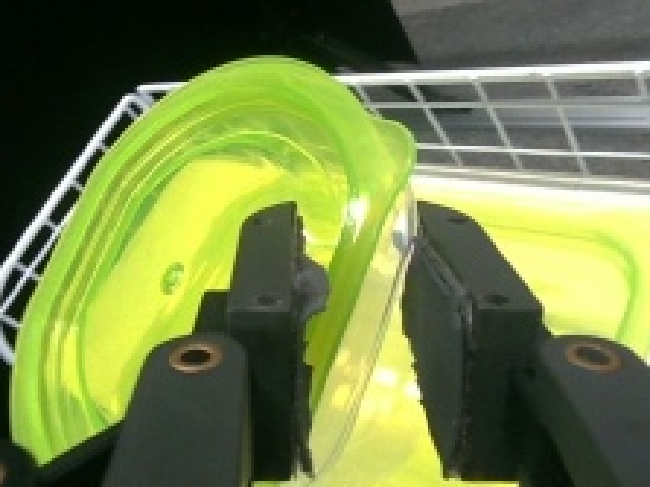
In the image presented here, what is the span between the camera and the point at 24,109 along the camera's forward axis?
1066 millimetres

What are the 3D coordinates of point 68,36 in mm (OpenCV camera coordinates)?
(-453, -365, 1082)

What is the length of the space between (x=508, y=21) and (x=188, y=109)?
1515mm

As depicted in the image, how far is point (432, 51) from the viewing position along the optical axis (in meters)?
1.610

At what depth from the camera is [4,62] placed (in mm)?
1024

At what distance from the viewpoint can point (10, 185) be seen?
1079mm

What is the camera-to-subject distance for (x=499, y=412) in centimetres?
8.2

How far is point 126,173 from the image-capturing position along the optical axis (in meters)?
0.183

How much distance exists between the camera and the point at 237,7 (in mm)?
1300

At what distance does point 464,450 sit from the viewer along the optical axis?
0.083 metres

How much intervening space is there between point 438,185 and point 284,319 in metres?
0.205

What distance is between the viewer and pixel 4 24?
1010 mm

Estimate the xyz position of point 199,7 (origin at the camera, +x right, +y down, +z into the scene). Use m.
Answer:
(-0.251, -0.472, 1.235)

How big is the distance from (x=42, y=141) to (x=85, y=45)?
19.0 cm

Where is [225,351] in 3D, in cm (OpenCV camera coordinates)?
(-1.2, 1.2, 7.4)
